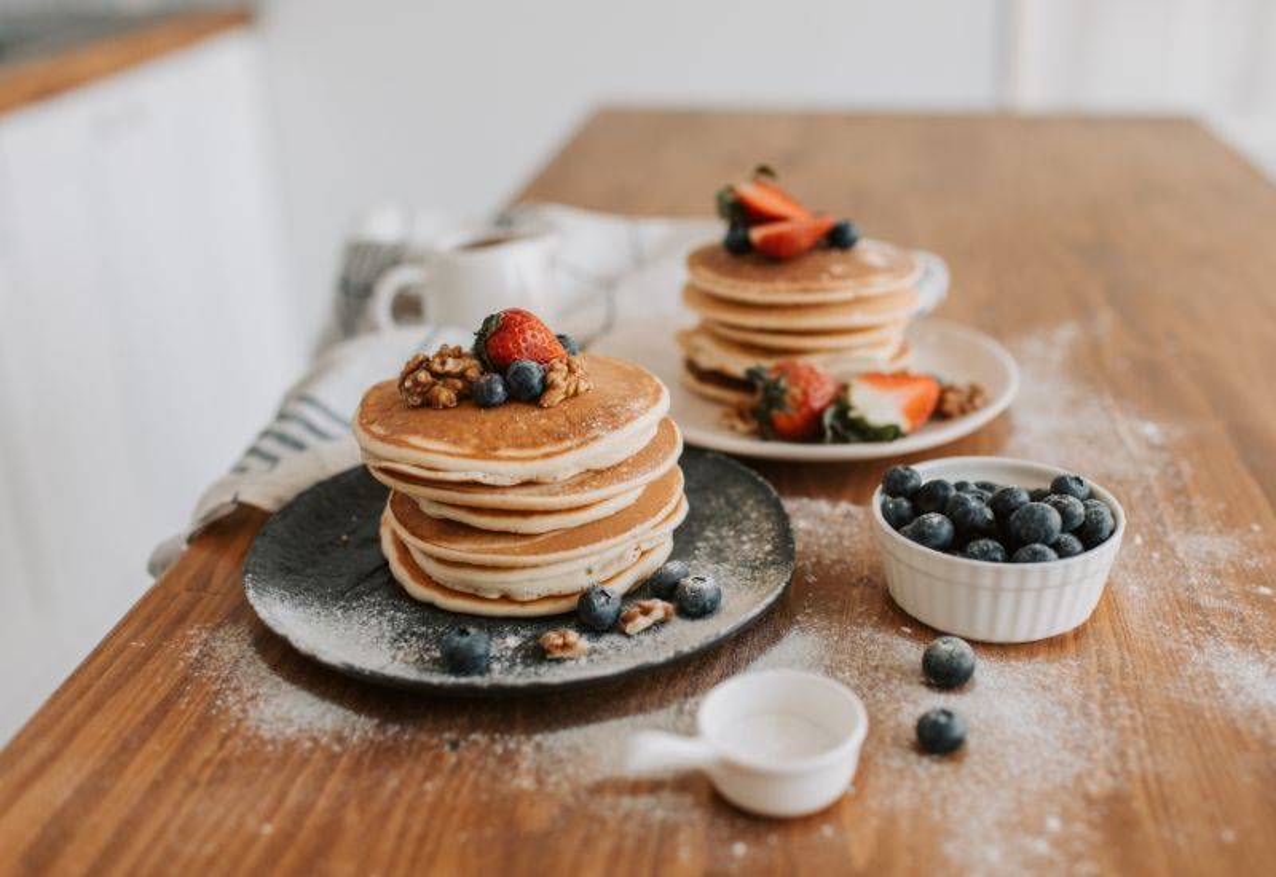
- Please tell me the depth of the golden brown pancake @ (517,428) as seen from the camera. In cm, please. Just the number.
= 76.8
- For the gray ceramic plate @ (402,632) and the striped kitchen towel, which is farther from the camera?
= striped kitchen towel
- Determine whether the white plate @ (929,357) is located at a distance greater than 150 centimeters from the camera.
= No
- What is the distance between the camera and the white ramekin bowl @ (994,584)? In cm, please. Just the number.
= 74.6
